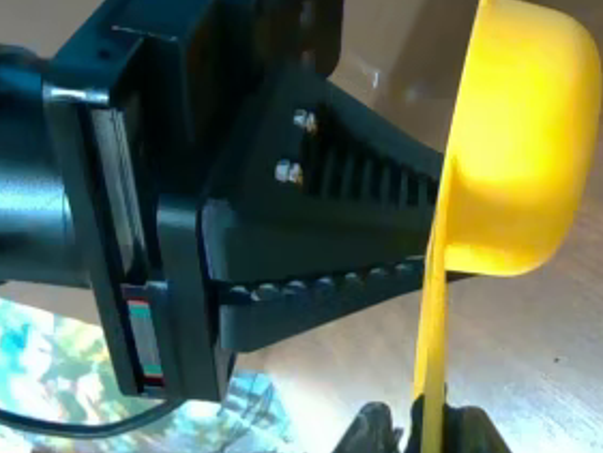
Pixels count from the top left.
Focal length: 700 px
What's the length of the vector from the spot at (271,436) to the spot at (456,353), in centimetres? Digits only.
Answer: 233.7
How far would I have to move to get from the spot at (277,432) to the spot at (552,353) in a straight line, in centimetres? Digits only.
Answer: 244.6
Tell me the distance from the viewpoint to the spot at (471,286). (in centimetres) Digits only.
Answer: 55.1
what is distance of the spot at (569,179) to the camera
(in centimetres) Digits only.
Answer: 13.2
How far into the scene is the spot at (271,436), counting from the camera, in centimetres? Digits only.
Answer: 276.1
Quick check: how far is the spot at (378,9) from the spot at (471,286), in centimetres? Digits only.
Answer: 43.9
